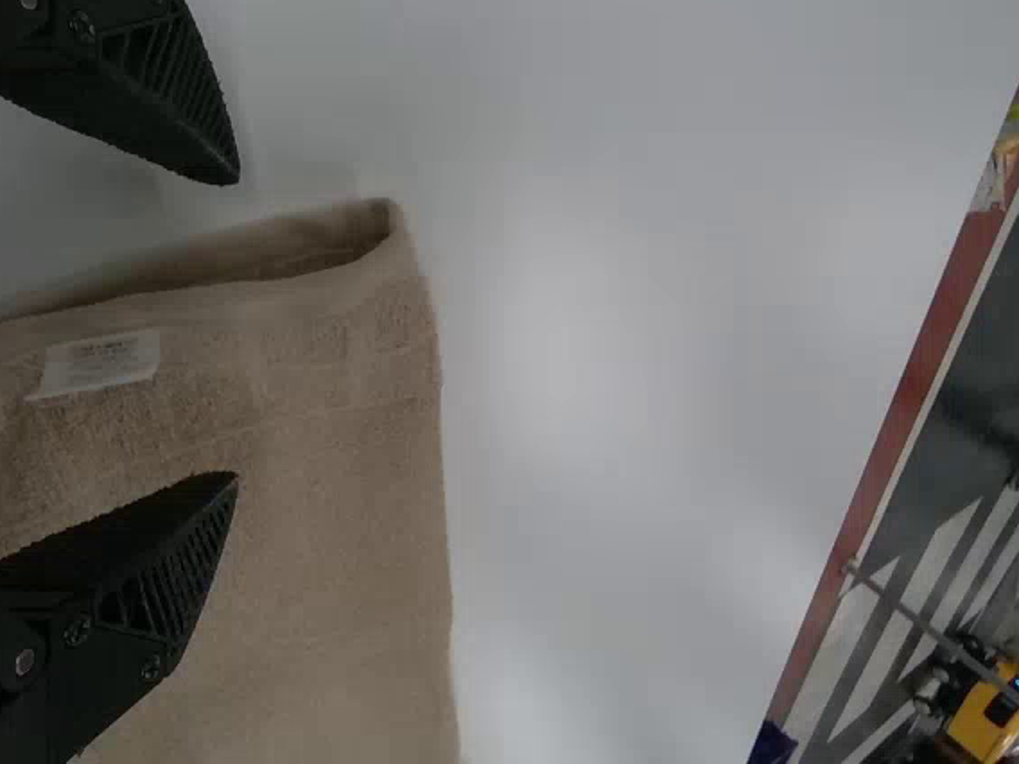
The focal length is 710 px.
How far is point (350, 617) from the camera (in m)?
0.296
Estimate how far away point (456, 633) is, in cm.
37.3
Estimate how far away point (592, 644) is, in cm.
46.8
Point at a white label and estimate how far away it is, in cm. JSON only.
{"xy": [97, 364], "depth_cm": 18.0}
